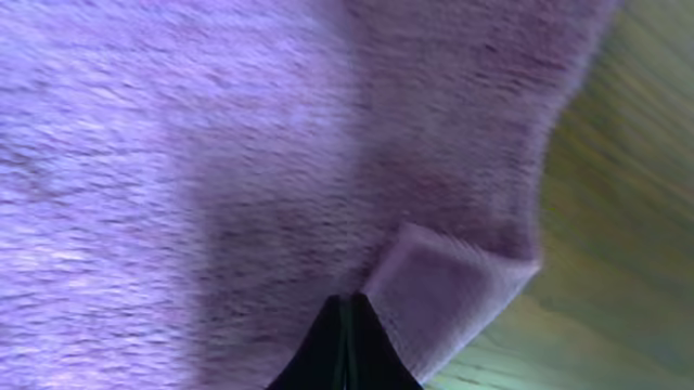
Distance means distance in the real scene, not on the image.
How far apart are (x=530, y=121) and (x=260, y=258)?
0.093 metres

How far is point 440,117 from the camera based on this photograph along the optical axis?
0.102 meters

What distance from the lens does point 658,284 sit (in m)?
0.154

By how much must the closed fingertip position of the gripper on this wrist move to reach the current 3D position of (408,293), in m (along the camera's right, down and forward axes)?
(0.020, -0.005, 0.011)

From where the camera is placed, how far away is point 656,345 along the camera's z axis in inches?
6.29

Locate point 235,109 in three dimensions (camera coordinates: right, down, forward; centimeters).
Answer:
(-2.6, -2.0, 8.5)

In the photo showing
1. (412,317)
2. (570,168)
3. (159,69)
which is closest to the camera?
(159,69)

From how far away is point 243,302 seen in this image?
92 millimetres

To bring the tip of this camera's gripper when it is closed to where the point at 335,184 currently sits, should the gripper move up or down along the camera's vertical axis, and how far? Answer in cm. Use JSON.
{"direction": "up", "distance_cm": 3.7}

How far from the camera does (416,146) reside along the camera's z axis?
0.332 feet

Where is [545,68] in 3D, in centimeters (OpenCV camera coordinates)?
(6.5, -4.0, 11.2)

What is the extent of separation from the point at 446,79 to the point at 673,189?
0.404 feet

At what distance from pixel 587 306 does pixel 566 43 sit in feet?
0.336

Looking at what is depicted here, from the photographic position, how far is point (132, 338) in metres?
0.087

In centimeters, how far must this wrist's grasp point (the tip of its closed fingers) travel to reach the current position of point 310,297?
1.1

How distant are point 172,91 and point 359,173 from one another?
5.0cm

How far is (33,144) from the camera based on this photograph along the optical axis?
7.7 centimetres

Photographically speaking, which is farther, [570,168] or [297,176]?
[570,168]

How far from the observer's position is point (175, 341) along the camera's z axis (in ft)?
0.292

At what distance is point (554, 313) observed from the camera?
0.137 m

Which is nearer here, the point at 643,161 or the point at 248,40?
the point at 248,40

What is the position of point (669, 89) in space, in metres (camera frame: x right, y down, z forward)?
(0.128, -0.041, 0.137)

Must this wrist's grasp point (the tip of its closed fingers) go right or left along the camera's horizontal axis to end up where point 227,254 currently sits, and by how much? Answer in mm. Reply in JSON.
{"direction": "left", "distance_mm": 29}

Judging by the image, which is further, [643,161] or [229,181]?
[643,161]

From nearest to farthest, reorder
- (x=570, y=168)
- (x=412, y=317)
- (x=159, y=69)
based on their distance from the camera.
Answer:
(x=159, y=69)
(x=412, y=317)
(x=570, y=168)

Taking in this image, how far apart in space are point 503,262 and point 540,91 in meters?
0.056

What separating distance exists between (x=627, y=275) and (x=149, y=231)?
0.588ft
